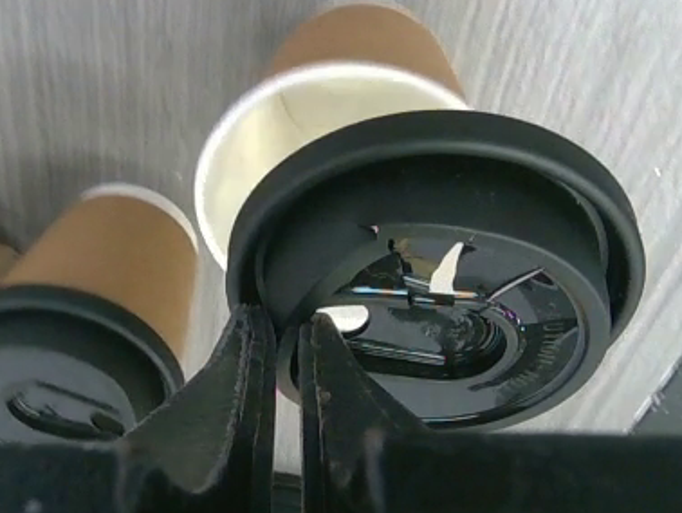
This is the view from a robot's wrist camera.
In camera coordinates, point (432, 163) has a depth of 131 millimeters.
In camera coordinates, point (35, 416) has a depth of 254 millimeters.
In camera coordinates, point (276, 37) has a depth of 263 millimeters.
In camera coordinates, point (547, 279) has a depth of 137 millimeters.
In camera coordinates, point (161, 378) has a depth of 249 millimeters.
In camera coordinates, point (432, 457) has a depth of 34 millimeters.
